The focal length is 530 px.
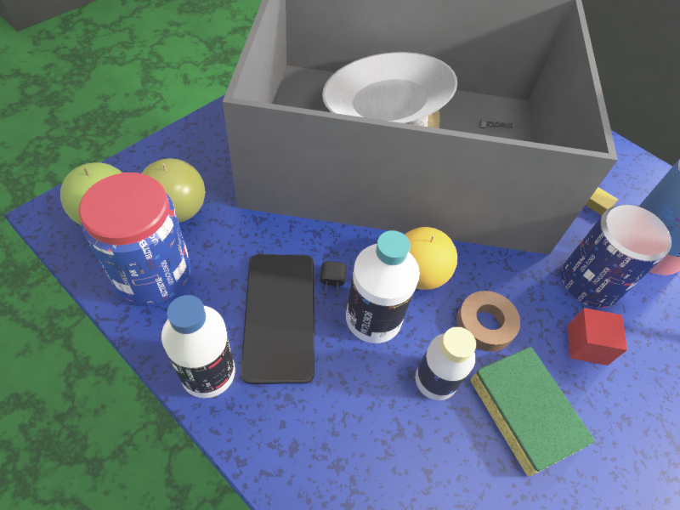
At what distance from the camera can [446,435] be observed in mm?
531

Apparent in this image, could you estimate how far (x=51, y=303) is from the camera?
4.439 feet

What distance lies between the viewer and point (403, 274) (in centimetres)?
49.2

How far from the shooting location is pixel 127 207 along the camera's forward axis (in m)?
0.50

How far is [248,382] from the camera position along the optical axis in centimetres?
54.2

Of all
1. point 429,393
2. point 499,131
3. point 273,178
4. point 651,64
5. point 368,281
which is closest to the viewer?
point 368,281

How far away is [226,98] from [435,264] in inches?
11.03

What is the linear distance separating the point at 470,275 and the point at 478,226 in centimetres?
6.1

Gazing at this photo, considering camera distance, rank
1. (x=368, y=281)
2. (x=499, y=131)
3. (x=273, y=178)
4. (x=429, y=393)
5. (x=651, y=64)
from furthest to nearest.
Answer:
(x=651, y=64) → (x=499, y=131) → (x=273, y=178) → (x=429, y=393) → (x=368, y=281)

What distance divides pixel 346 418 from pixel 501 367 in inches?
6.65

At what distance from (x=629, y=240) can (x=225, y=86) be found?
160.5 cm

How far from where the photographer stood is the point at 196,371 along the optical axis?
0.47m

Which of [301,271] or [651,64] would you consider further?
[651,64]

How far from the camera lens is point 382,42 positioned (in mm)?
779

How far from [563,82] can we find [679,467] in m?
0.47

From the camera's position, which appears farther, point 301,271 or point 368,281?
point 301,271

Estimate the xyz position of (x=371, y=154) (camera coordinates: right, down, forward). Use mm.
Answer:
(33, -108, 564)

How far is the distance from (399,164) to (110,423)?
3.231 feet

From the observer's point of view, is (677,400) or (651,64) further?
(651,64)

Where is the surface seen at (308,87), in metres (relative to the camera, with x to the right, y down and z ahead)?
(-0.049, -0.256, 0.807)

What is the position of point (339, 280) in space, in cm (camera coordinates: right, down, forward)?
(0.0, 2.9, 60.5)

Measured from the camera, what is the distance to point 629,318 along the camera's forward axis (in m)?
0.62

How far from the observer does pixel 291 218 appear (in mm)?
670
